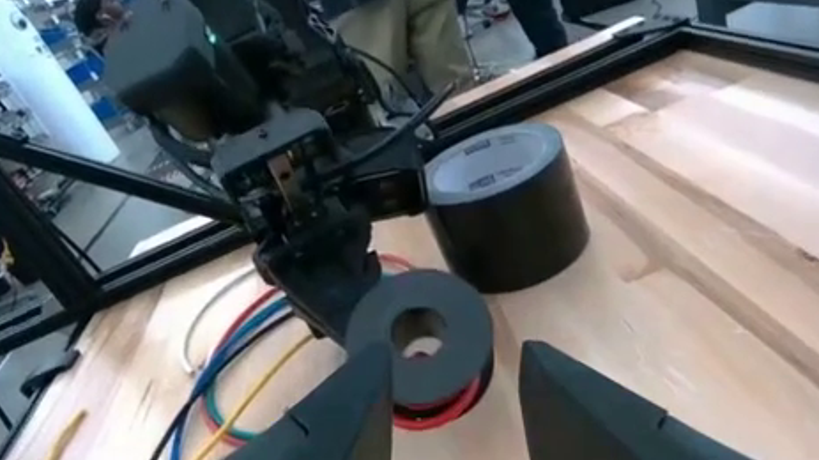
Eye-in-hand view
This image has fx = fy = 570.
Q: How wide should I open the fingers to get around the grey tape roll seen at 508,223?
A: 10.0 centimetres or so.
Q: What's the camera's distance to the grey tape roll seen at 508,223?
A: Its depth is about 36.5 centimetres.
